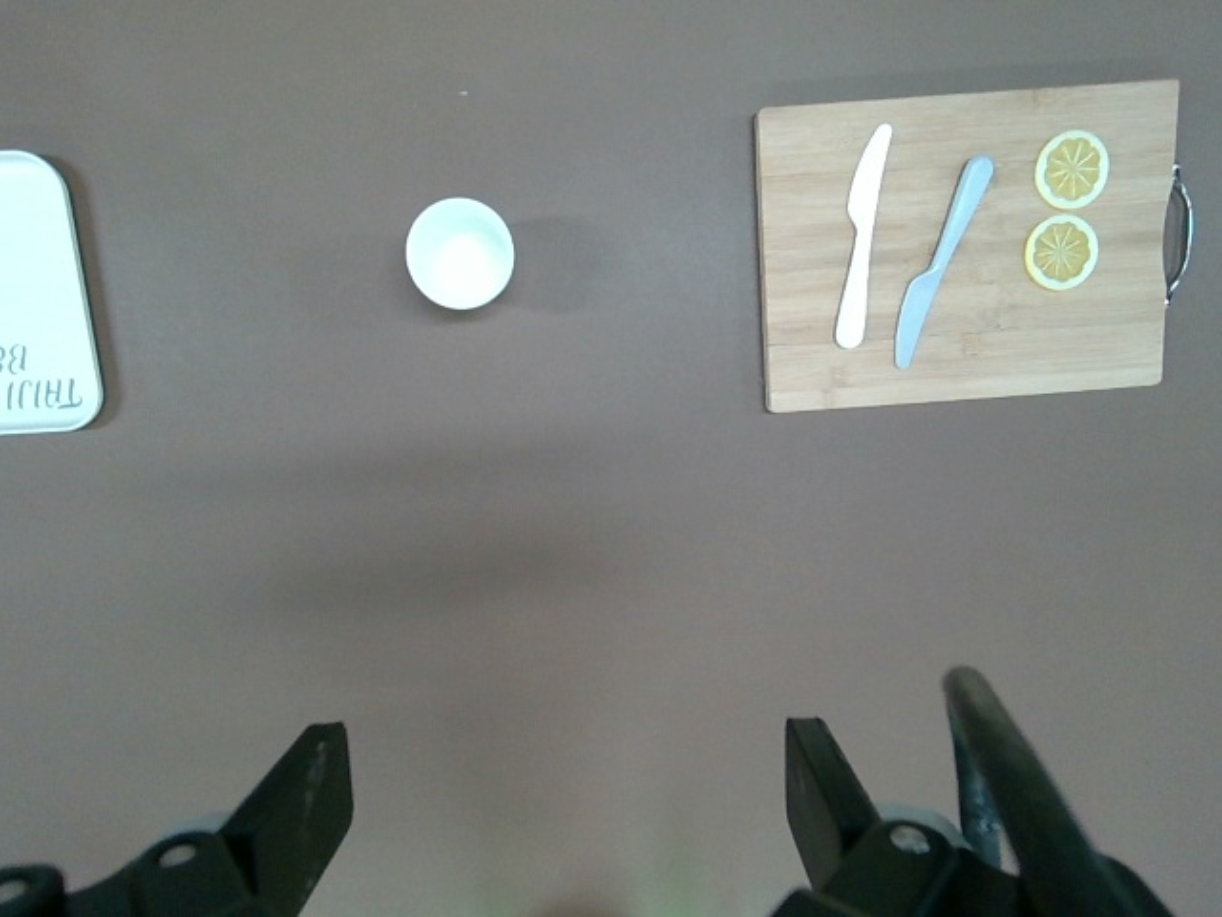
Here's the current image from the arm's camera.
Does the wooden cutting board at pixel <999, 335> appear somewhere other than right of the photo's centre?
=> no
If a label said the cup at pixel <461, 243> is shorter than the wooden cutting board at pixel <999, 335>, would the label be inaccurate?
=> no
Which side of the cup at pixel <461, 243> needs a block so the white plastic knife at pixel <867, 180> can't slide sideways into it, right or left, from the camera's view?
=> right
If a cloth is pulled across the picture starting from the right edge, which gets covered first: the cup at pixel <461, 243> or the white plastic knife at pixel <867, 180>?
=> the white plastic knife
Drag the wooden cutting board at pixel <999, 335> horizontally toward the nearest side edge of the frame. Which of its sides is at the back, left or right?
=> left
